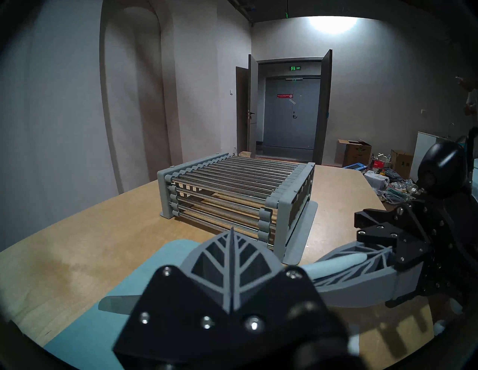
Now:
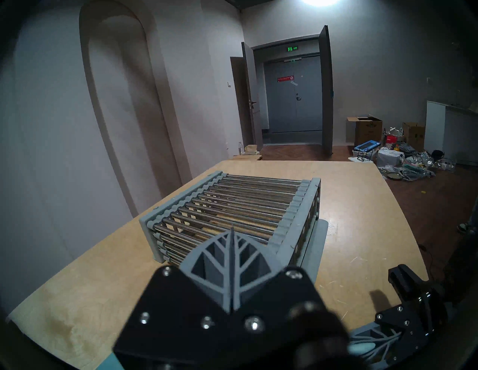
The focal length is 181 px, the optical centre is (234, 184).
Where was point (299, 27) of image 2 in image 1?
[305, 48]
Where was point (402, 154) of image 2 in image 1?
[387, 178]
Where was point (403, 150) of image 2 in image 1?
[389, 176]
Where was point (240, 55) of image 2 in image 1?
[246, 67]
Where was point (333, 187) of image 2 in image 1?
[322, 182]
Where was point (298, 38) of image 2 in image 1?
[302, 58]
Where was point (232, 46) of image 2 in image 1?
[239, 56]
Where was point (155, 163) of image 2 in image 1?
[150, 155]
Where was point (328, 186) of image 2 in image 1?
[317, 184]
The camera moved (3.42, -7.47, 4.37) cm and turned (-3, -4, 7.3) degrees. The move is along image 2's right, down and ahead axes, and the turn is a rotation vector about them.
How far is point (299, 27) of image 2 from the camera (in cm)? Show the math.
In image 1: (305, 48)
Lens distortion: too large to triangulate
Depth by eye ≈ 298.1 cm
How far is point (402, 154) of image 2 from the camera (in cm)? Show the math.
In image 1: (387, 178)
Lens distortion: too large to triangulate
Depth by eye ≈ 202.9 cm
